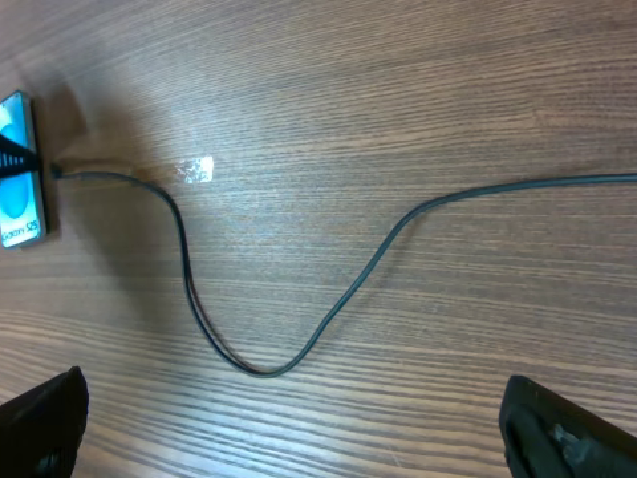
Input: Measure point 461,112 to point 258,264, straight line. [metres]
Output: 0.163 m
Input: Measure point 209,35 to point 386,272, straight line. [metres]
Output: 0.218 m
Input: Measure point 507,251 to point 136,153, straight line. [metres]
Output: 0.289 m
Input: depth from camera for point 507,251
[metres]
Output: 0.240 m
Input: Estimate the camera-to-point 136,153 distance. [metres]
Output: 0.350 m
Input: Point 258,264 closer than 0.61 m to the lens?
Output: Yes
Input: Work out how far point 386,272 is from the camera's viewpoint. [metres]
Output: 0.267 m
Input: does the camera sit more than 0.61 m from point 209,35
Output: No
